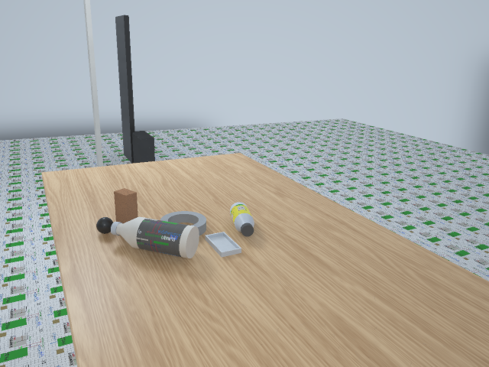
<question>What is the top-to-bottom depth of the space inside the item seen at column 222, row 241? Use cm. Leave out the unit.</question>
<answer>0.9</answer>
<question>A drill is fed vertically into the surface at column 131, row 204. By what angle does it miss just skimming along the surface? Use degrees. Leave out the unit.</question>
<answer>0</answer>
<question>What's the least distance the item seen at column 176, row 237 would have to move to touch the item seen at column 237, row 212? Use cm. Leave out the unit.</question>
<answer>10.8</answer>
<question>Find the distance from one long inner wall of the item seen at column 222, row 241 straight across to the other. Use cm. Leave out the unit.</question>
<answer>4.3</answer>
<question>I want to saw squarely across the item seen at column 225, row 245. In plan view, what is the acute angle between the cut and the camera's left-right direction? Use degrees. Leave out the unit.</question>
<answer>29</answer>
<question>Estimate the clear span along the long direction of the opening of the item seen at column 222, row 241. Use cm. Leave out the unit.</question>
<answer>8.6</answer>
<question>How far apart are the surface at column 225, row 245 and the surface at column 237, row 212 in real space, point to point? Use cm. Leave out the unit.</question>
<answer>11.4</answer>
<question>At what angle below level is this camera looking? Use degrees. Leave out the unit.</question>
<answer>19</answer>
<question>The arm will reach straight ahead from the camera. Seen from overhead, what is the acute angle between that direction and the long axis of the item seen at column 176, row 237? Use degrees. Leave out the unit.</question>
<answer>73</answer>
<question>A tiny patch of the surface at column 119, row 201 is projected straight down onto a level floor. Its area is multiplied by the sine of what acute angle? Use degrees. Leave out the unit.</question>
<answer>0</answer>
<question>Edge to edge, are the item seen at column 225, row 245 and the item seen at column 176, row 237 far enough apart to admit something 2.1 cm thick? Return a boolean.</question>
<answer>true</answer>
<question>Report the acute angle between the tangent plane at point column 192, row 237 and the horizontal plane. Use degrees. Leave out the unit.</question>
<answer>89</answer>
